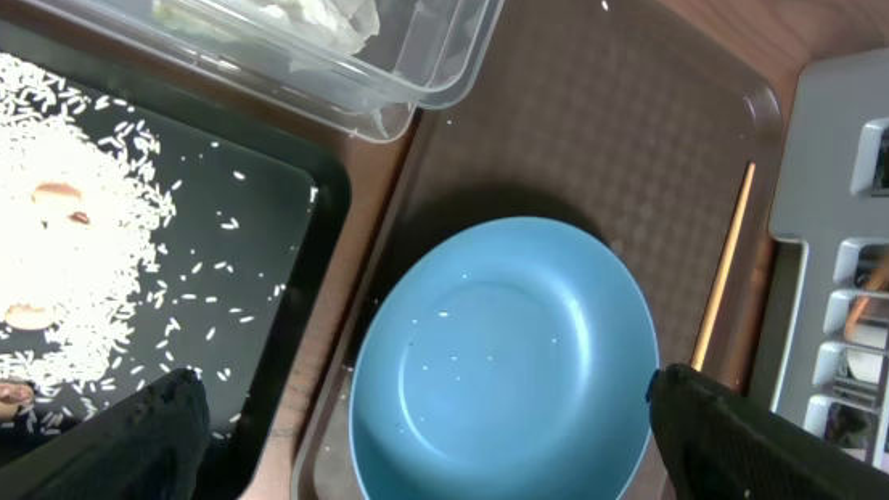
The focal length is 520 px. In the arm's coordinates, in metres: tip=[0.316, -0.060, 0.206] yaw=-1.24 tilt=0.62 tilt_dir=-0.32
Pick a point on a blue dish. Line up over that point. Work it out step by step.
Blue dish: pixel (508, 357)
Where the gripper would land: (273, 279)
Error right in the image ≈ 0.148 m
Error up in the image ≈ -0.054 m
Image right, in the arm's axes = (cos(yaw), sin(yaw)) = (cos(-1.24), sin(-1.24)) = (0.325, -0.946)
Image up, in the arm's axes = (-sin(yaw), cos(yaw)) = (0.946, 0.325)
Move = error right × image right + error up × image up = 0.148 × (0.325, -0.946) + (-0.054) × (0.946, 0.325) = (-0.003, -0.158) m
Goal = tip + move = (0.316, -0.060) + (-0.003, -0.158) = (0.313, -0.218) m
Length of the move = √((-0.003)² + (-0.158)²) = 0.158 m
Lined up to begin with (within 0.02 m)? 0.158 ≥ 0.02, so no
